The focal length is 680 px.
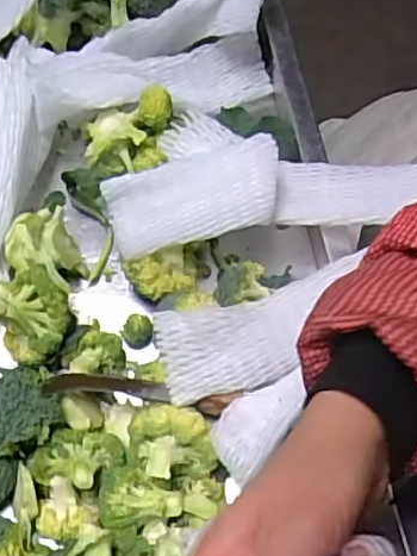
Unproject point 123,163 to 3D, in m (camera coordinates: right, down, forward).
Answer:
(-0.077, -0.100, 0.628)

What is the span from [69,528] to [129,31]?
17.15 inches

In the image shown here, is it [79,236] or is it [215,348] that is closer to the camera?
[215,348]

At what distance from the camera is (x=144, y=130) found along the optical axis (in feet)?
2.019

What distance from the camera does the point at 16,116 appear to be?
58.9 cm

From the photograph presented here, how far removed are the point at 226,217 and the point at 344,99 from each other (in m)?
1.169

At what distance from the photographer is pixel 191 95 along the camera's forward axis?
2.206 feet

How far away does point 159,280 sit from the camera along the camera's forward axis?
562 millimetres

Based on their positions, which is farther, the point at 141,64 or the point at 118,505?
the point at 141,64

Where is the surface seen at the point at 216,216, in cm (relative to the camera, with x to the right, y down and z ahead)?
(0.5, -4.7, 54.7)

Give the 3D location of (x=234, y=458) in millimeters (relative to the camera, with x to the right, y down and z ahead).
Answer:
(18, 128, 469)

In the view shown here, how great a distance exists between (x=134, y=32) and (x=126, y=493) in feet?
1.341

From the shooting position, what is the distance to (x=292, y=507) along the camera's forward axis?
260mm

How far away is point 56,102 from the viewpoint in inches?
23.42

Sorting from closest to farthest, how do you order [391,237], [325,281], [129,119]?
[391,237], [325,281], [129,119]

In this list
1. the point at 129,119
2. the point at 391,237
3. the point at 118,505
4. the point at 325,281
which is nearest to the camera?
the point at 391,237

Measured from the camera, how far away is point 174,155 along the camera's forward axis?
578 millimetres

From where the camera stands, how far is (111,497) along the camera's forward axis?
48.2 centimetres

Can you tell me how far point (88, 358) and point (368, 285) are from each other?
27.3cm

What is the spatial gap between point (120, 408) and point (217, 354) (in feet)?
0.320

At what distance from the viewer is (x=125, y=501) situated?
48.0 centimetres

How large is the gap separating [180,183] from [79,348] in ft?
0.510

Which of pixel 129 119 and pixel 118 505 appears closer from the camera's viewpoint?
pixel 118 505
